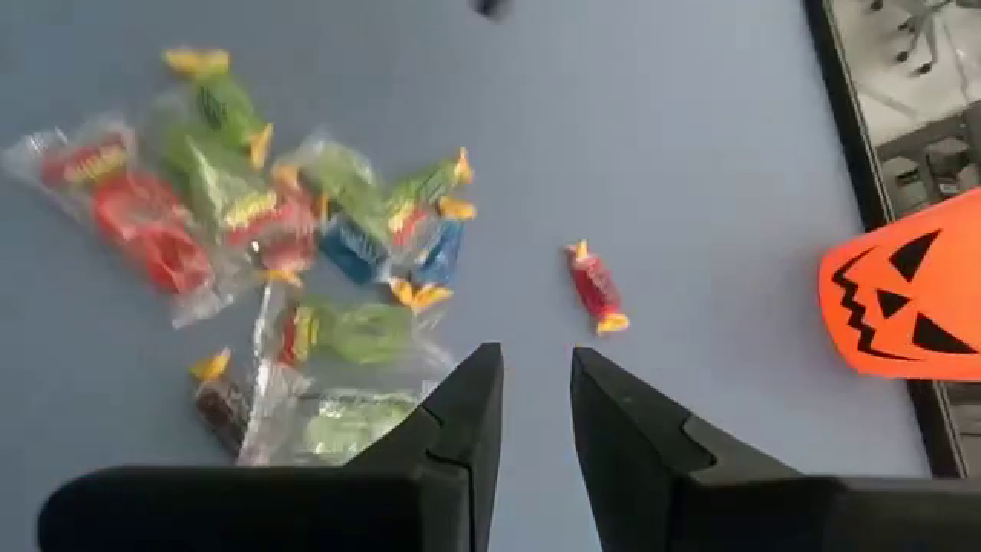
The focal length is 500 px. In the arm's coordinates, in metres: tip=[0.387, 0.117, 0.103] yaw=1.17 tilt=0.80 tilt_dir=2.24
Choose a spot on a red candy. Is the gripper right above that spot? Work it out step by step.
Red candy: at (590, 275)
Spot straight below the gripper: (404, 398)
Error right in the picture ~ 0.097 m
Error up in the picture ~ 0.067 m
Picture right, in the arm's axes = (cos(yaw), sin(yaw)) = (cos(1.17), sin(1.17)) = (0.390, 0.921)
Picture up, in the arm's axes = (-sin(yaw), cos(yaw)) = (-0.921, 0.390)
Move = error right * picture right + error up * picture up = 0.097 * (0.390, 0.921) + 0.067 * (-0.921, 0.390) = (-0.024, 0.115) m
Target = tip + move = (0.387, 0.117) + (-0.024, 0.115) = (0.363, 0.232) m
Distance to move = sqrt((-0.024)**2 + 0.115**2) = 0.117 m
Lined up (within 0.02 m)? 0.117 >= 0.02, so no
